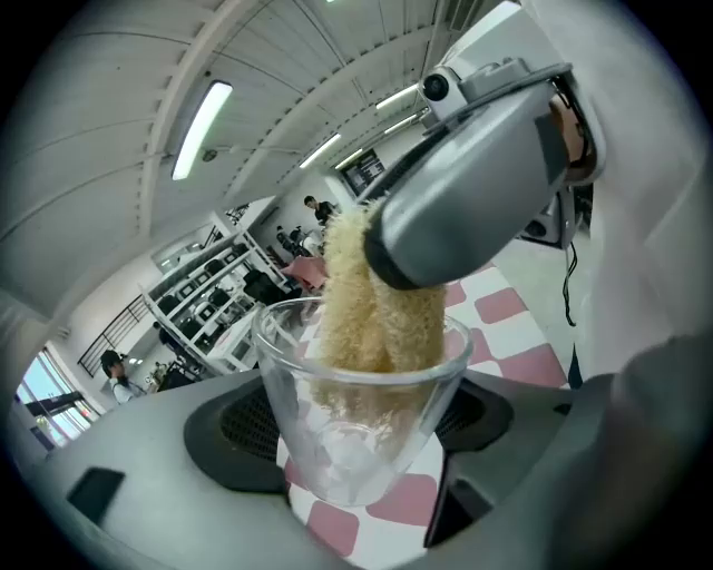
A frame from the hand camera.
Q: Estimate the camera's range to the spot at column 232, row 320. Use m.
A: ~4.77 m
Q: i need the depth for the spot at column 475, row 204
Use m.
A: ~0.08 m
Q: Please report the distance between the lens and the spot at column 236, row 187. Use m.
A: ~2.71 m
Q: Does the spot at column 204, row 320 sit beyond the 0.7 m mark from the camera? True or false?
A: true
Q: Camera-to-spot at column 308, row 140 range? Use m.
A: ~3.10 m
Q: What distance is the spot at column 273, row 153 from the camera at? Use m.
A: ~2.64 m
